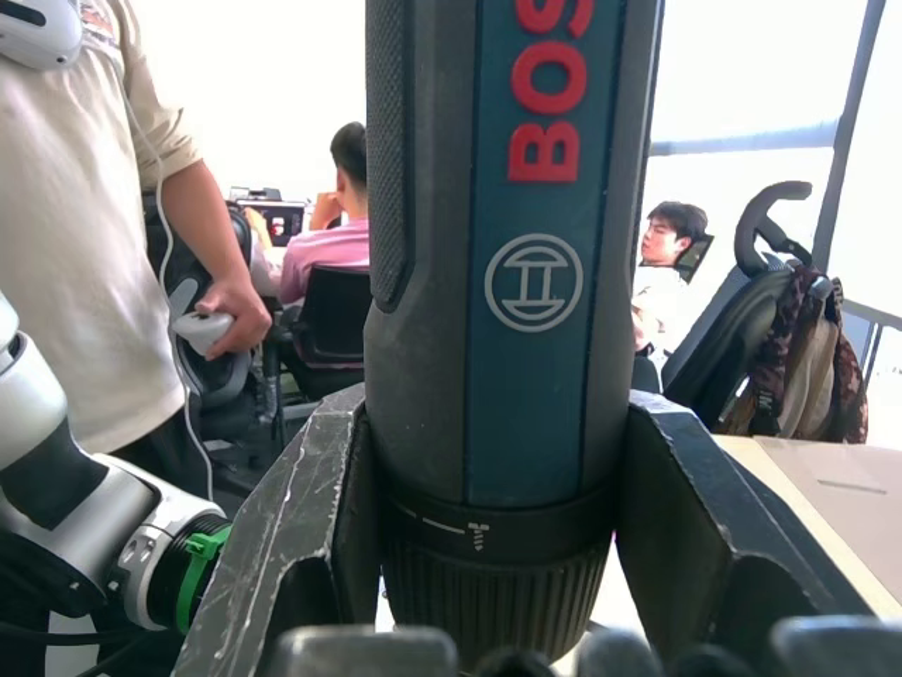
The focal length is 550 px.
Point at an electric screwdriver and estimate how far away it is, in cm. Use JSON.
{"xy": [509, 106], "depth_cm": 5.9}
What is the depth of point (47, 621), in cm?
25.7
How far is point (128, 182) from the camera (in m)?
0.65
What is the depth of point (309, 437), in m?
0.07
